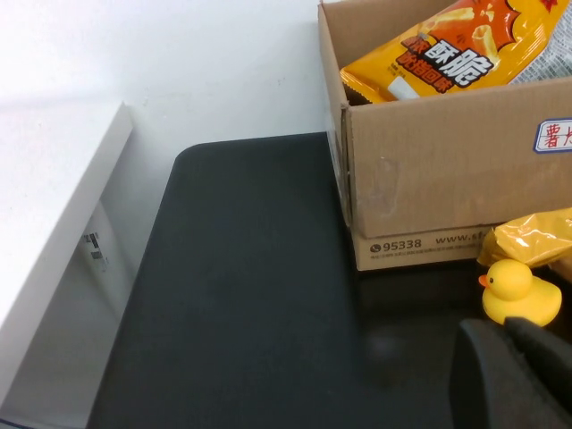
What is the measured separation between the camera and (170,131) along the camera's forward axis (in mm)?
665

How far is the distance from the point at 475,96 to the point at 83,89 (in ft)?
1.521

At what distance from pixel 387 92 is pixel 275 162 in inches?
5.42

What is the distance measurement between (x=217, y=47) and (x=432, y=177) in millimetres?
322

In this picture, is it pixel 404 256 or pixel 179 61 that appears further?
pixel 179 61

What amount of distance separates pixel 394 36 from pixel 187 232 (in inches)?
11.15

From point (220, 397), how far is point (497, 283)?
198 mm

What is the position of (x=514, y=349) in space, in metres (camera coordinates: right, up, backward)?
(0.040, -0.022, -0.095)

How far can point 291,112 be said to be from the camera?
64.0 cm

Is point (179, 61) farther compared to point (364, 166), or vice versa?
point (179, 61)

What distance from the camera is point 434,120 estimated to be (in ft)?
1.141

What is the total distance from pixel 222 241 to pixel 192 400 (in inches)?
6.28

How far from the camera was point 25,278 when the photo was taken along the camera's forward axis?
0.420 metres

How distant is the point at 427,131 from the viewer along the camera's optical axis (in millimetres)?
353

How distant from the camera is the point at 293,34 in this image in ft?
1.907

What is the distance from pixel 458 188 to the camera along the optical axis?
0.383m

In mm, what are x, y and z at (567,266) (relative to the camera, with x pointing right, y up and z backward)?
(198, -31, -380)

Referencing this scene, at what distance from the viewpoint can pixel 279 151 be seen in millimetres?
581

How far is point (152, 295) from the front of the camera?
42.9 centimetres

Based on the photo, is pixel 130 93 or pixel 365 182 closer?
pixel 365 182

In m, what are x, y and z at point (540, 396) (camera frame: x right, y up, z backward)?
(0.038, -0.026, -0.081)
